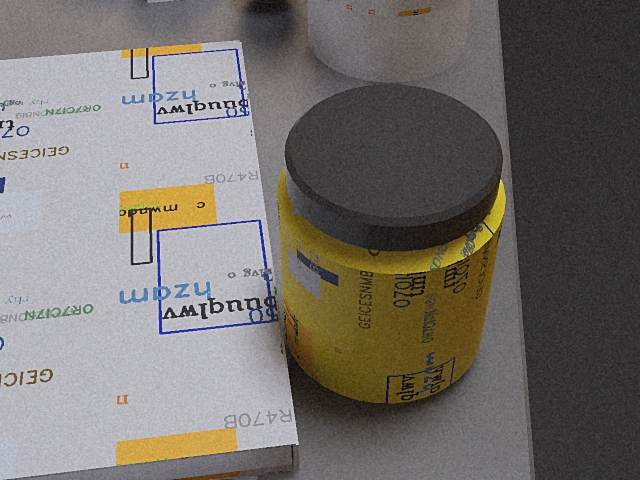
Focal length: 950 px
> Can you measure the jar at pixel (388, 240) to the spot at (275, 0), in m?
~0.291 metres.
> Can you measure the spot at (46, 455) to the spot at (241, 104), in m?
~0.203 metres.
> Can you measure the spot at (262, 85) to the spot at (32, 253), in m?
~0.165 metres.
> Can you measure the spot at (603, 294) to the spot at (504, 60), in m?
~0.568 metres.
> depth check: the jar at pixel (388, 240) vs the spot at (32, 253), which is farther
The spot at (32, 253).
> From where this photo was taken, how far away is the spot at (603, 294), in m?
~1.335 metres.
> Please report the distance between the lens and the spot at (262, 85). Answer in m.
~0.503 metres.
